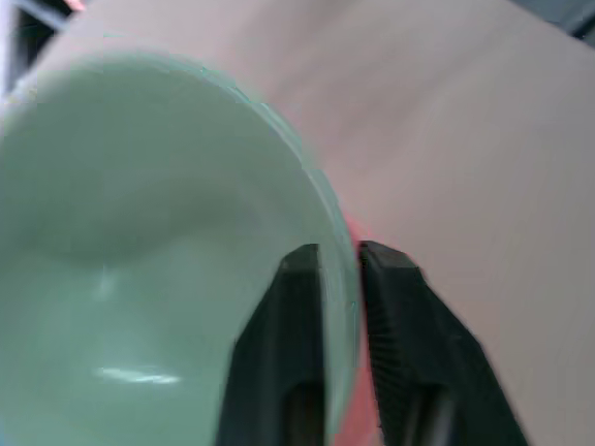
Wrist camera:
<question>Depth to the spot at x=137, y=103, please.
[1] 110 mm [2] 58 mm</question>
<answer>[1]</answer>
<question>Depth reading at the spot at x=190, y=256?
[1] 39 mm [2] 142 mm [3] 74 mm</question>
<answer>[2]</answer>
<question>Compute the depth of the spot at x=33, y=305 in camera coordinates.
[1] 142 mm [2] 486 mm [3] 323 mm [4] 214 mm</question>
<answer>[1]</answer>
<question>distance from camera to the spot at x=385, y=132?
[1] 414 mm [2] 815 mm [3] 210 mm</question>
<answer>[3]</answer>
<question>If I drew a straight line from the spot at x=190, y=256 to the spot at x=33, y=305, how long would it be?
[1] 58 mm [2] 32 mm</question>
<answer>[1]</answer>
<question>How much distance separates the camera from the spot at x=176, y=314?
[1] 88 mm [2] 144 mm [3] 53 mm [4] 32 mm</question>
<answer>[2]</answer>
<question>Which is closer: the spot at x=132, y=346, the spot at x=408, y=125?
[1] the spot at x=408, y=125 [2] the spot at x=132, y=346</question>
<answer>[2]</answer>
